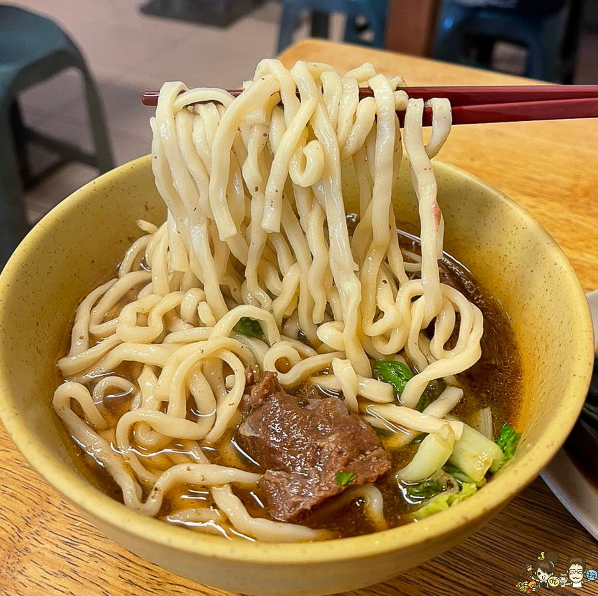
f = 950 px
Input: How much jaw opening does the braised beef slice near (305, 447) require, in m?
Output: 0.042 m.
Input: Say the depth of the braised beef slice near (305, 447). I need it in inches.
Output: 12.0 in.
